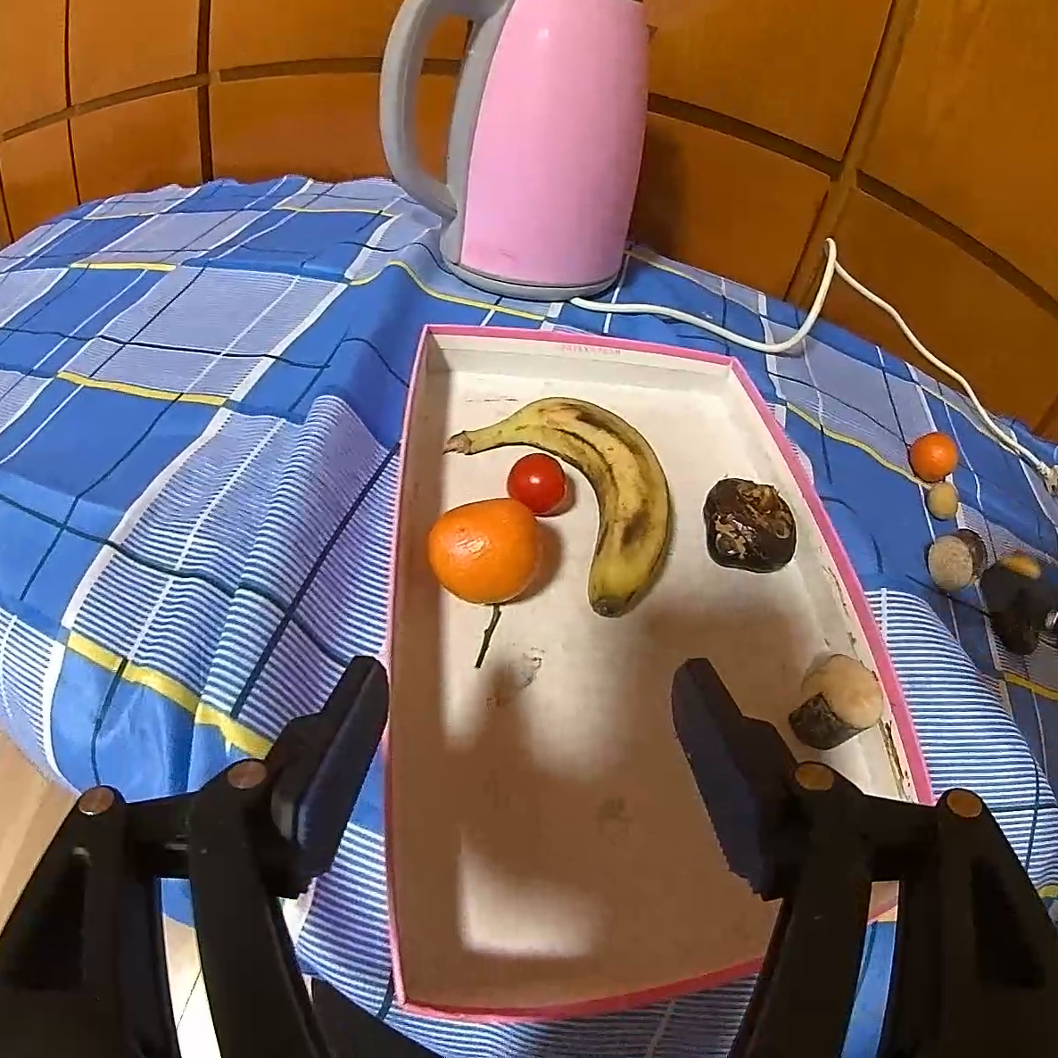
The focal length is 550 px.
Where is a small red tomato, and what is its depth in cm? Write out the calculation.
Position in the image: (534, 480)
Endpoints: (515, 465), (564, 500)
Size in the image = √((564 - 515)² + (500 - 465)²) = 60 px
Actual size ≈ 2.5 cm
Depth = focal length × actual size / size in the image = 550 × 2.5 / 60 = 22.9 cm
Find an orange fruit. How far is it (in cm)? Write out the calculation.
Position in the image: (485, 548)
Endpoints: (429, 560), (540, 545)
Size in the image = √((540 - 429)² + (560 - 545)²) = 112 px
Actual size ≈ 3.9 cm
Depth = focal length × actual size / size in the image = 550 × 3.9 / 112 = 19.2 cm
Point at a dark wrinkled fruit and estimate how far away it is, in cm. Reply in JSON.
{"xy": [748, 516], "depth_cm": 22.5}
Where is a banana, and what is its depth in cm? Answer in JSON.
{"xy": [584, 435], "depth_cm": 24.8}
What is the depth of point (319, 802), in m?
0.07
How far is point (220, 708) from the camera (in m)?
0.14
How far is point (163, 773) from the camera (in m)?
0.14
